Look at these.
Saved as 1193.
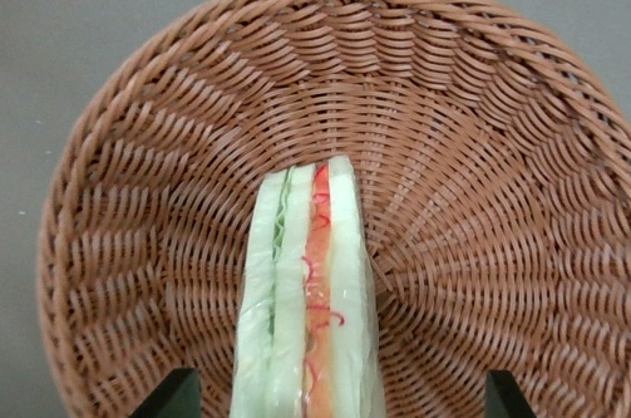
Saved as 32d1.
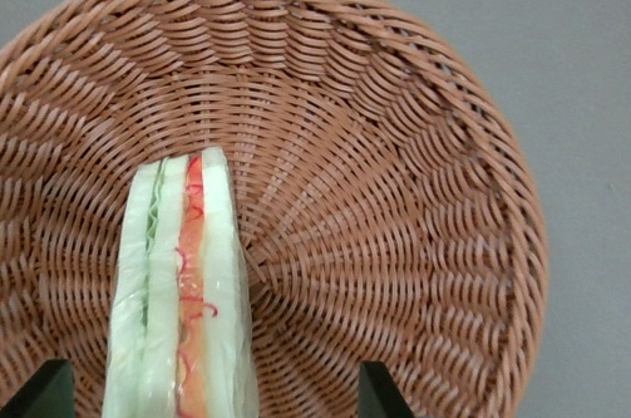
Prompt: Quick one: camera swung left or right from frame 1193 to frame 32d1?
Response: Right

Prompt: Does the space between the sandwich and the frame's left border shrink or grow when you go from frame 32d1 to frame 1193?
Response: Grow

